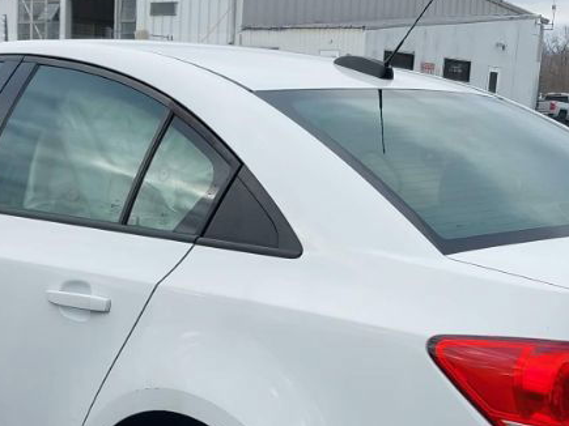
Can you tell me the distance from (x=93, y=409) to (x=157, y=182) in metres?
0.61

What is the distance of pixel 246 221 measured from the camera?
2.66 meters

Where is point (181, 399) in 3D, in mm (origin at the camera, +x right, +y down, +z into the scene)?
(-236, 426, 2517)

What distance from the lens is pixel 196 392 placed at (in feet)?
8.15

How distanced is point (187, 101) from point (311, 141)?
0.41 m

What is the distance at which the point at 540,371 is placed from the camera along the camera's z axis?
83.6 inches

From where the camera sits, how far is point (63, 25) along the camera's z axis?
35.0 metres

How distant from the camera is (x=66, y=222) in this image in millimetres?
3056

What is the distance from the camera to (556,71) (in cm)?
7406

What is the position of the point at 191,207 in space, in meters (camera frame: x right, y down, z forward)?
(-0.23, -0.01, 2.80)

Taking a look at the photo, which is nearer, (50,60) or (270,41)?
(50,60)

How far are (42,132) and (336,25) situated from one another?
27.2 meters

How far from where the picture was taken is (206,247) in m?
2.69

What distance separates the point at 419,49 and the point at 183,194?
28.1m

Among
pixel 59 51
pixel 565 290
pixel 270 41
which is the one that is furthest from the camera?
pixel 270 41

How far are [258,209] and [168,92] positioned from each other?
54cm

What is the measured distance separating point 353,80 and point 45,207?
967mm

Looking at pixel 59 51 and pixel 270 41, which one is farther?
pixel 270 41

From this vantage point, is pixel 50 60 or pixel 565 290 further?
pixel 50 60

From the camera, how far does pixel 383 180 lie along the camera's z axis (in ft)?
8.69

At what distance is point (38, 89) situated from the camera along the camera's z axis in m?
3.40

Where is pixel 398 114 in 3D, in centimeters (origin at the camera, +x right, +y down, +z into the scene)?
(32, -27, 314)

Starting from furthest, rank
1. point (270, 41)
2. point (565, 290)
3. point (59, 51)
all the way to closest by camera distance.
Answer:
point (270, 41)
point (59, 51)
point (565, 290)
